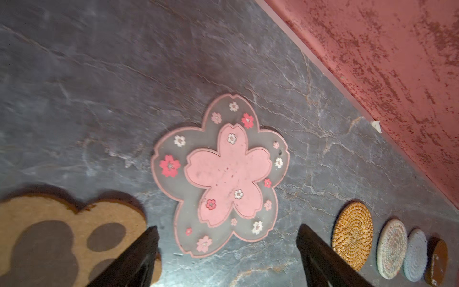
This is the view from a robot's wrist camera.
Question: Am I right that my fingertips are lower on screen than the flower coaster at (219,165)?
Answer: yes

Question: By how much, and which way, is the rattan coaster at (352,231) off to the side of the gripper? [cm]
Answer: 20.4cm to the right

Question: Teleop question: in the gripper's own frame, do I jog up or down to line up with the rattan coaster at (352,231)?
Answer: down

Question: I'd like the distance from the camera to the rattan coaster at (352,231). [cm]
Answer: about 26.0cm

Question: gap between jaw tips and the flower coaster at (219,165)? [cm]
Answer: about 7.8cm

